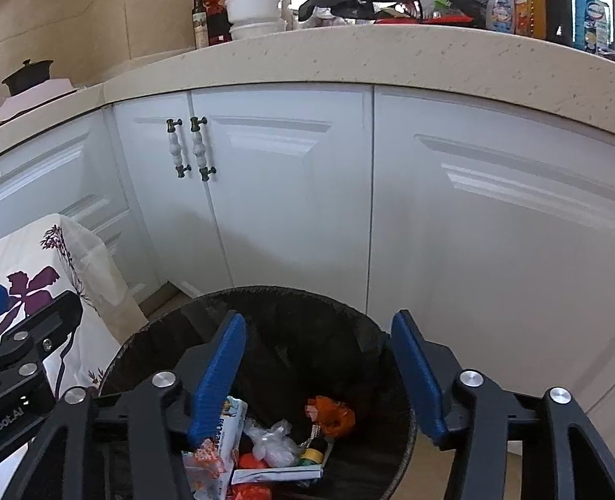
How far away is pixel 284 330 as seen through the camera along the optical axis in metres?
0.342

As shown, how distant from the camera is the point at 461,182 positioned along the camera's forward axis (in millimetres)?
303

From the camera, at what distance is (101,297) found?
484mm

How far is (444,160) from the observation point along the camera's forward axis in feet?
0.989

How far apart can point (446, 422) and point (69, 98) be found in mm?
905

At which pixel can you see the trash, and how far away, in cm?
[263,453], 28.0 cm

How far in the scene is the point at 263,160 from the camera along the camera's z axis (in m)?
0.462

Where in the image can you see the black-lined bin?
(370, 318)

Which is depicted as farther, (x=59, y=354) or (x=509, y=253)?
(x=509, y=253)

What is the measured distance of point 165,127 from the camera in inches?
22.43

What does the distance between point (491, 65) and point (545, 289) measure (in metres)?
0.251

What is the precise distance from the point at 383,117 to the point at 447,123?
0.072m

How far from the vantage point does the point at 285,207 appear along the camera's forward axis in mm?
486

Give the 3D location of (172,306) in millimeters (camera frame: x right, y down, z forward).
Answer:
(-481, 202, 1050)

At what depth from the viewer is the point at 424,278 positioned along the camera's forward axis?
398 mm

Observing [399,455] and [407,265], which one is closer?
[399,455]

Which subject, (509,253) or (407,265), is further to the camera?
(407,265)

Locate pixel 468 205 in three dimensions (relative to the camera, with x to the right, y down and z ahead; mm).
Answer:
(173, -47, 311)

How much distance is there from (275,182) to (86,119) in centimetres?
60.6
